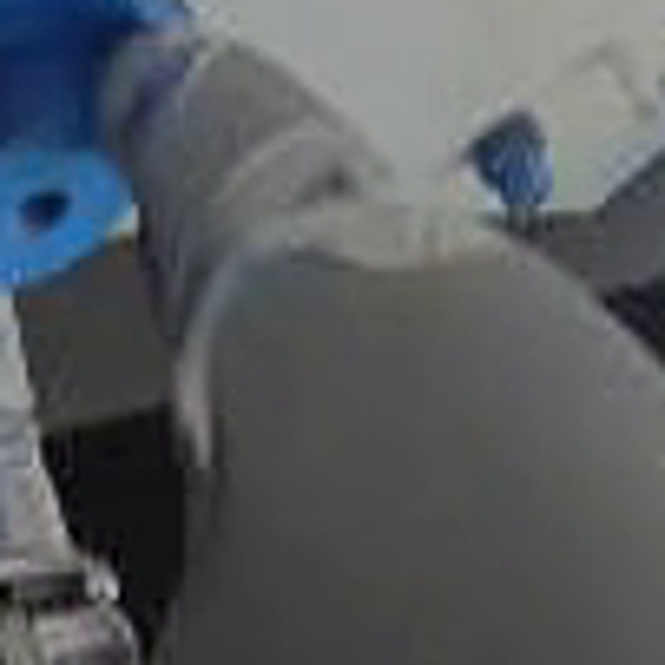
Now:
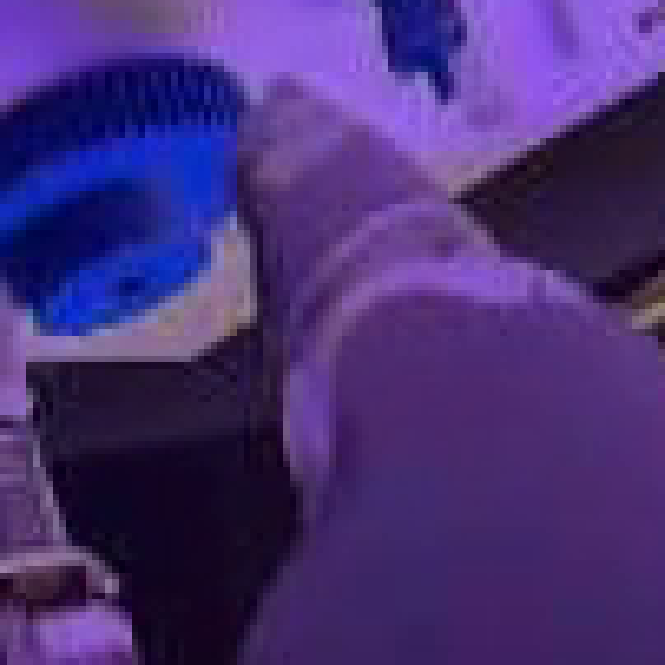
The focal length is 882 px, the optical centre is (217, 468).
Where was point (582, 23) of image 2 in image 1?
out of view
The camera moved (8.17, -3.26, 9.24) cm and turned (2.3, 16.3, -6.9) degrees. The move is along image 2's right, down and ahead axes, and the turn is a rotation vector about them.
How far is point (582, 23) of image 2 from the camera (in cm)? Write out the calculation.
In image 1: out of view, so can't triangulate
Depth by eye ≈ 16.0 cm
